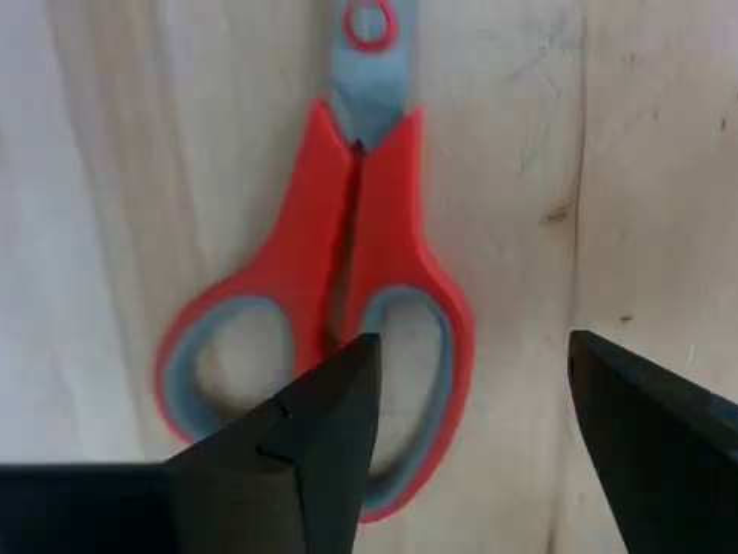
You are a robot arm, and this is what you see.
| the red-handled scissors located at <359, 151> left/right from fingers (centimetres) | 2.7 to the left |
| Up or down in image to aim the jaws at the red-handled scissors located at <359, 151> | up |
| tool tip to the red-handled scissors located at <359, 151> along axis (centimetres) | 1.5 |
